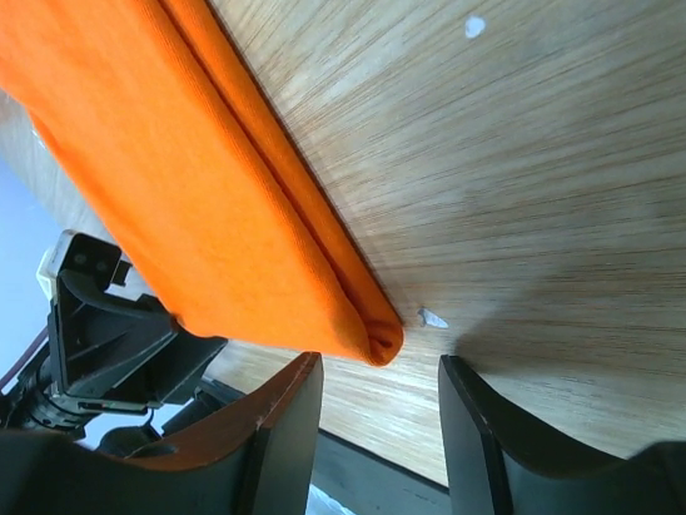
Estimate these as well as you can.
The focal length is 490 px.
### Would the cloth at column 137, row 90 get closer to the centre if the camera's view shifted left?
Yes

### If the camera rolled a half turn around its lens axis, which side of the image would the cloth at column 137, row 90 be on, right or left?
Right

